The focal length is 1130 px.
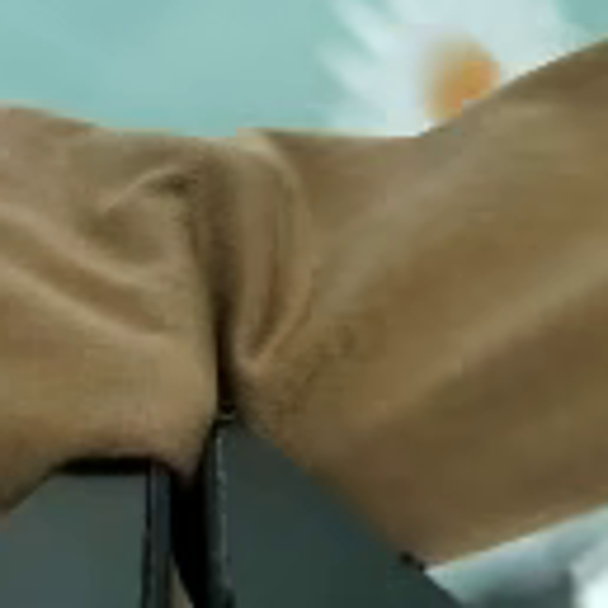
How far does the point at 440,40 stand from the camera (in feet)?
1.40

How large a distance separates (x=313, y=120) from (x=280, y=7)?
41 millimetres

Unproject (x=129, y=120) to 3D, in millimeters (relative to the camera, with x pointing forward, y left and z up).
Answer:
(368, 57, 61)

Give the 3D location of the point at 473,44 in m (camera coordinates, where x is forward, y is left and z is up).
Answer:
(0.435, -0.064, 0.099)

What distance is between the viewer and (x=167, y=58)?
374mm

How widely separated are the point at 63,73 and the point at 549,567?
0.28 m

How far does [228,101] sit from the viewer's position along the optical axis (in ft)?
1.27

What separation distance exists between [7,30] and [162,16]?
54 mm

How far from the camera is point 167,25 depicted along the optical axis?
37.3 cm

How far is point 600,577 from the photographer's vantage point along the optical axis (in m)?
0.50

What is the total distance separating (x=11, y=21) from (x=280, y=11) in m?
0.10

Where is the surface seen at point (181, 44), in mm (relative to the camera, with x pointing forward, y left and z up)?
(376, 41, 87)

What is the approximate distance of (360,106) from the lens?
41.2cm

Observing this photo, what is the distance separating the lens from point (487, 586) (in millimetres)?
467

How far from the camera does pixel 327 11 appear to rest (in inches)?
15.87

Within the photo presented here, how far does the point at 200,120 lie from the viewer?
0.38m
